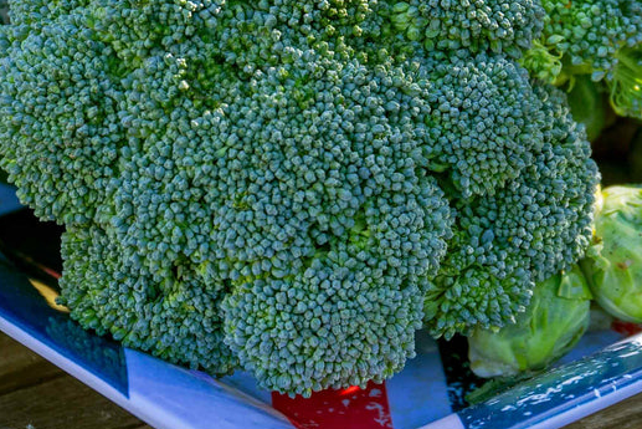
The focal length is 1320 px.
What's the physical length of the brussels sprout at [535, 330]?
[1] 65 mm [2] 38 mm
[2]
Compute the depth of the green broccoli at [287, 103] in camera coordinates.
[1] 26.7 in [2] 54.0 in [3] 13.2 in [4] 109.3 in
[3]
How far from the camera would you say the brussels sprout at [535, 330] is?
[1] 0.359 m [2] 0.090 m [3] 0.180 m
[1]
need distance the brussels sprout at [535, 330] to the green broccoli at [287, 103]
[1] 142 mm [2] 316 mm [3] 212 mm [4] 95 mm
[4]
